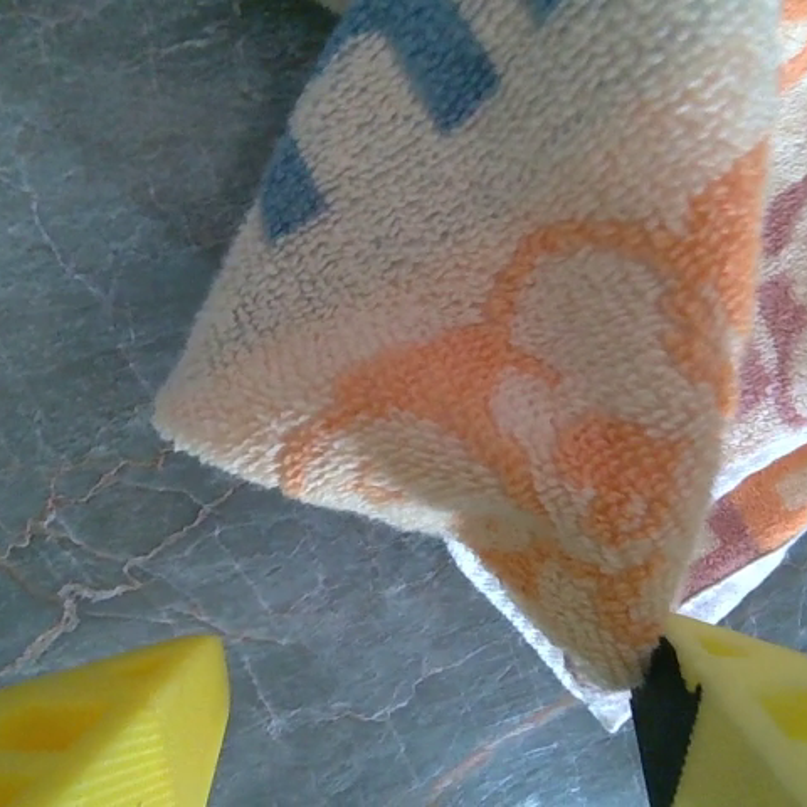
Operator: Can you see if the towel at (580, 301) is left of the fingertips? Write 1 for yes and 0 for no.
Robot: 0
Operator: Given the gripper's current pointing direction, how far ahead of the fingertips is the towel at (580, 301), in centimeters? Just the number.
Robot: 1.5
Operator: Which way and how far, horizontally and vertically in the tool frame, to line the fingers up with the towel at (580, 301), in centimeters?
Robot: 2.0 right, 4.7 up
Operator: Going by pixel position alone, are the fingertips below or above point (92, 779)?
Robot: above
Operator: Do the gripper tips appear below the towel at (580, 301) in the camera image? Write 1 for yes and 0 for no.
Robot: 1
